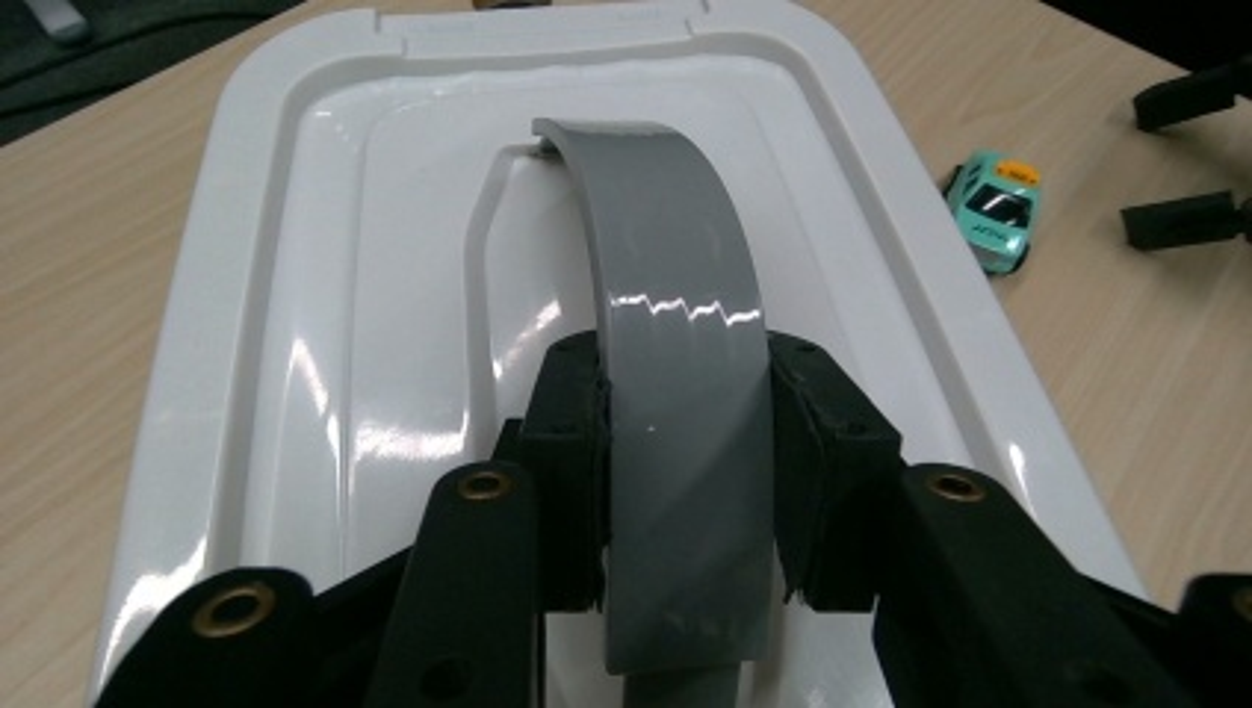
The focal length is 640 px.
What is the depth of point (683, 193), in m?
0.12
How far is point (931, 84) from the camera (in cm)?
37.8
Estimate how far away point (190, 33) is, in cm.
133.7
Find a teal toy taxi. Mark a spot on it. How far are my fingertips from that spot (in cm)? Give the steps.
Where the fingertips would meet: at (680, 396), depth: about 11.4 cm
Teal toy taxi: at (993, 187), depth: about 30.1 cm
Ahead = object depth - fingertip depth = 30.1 - 11.4 = 18.7 cm
Right of the fingertips: about 16.4 cm
Down from the fingertips: about -8.7 cm
Total distance = sqrt(ahead^2 + right^2 + down^2) = sqrt(18.7^2 + 16.4^2 + (-8.7)^2) = 26.4 cm
